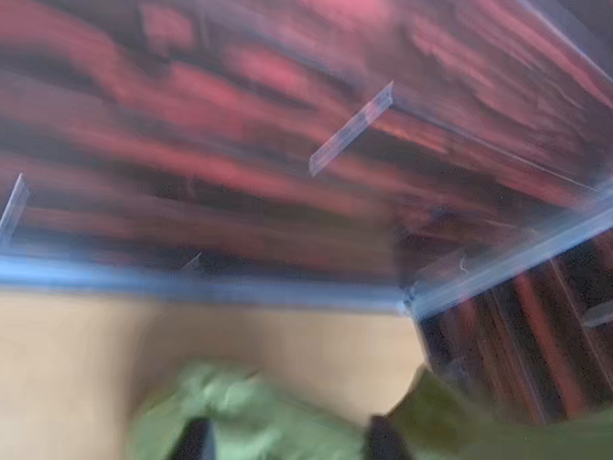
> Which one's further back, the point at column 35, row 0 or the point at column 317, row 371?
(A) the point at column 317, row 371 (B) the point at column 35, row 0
A
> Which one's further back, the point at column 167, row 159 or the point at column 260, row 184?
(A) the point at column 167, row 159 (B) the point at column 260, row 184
B
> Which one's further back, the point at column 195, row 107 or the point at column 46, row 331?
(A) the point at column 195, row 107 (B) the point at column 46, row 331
B
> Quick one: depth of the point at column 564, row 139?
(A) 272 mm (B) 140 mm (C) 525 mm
C
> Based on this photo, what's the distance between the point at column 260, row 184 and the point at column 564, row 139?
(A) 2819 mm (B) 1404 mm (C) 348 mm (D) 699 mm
C
